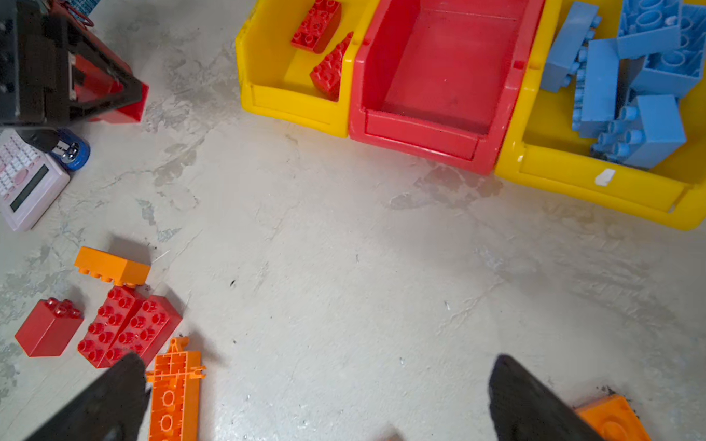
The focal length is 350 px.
1. Say which is more distant from the camera: point x=168, y=209 or point x=251, y=405.
point x=168, y=209
2. camera to point x=687, y=76 distance pls
In inches, please. Number only.
9.9
3. When you look at this picture and think about how far things are from the camera, which would you say is nearer, point x=687, y=328 or point x=188, y=334?
point x=687, y=328
4. distance camera point x=567, y=182
In inches, please. Number only.
10.4
5. How far do you reckon point x=687, y=328 is from point x=425, y=221 in inches? Number only.
7.0
